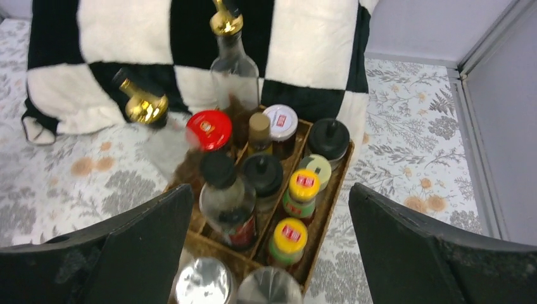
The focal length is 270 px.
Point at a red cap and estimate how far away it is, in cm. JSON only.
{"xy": [209, 123], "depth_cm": 38.9}
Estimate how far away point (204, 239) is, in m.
0.39
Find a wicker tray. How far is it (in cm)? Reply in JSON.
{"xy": [243, 262], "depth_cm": 39.3}
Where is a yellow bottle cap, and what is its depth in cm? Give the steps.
Pixel: (291, 230)
Edges: (290, 218), (290, 253)
Size in the image = 253 − 218 = 35 px
Actual size ≈ 3.4 cm
Depth = focal length × actual size ÷ size in the image = 270 × 3.4 ÷ 35 = 26.2 cm
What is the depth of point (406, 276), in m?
0.09
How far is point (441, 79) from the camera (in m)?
0.62
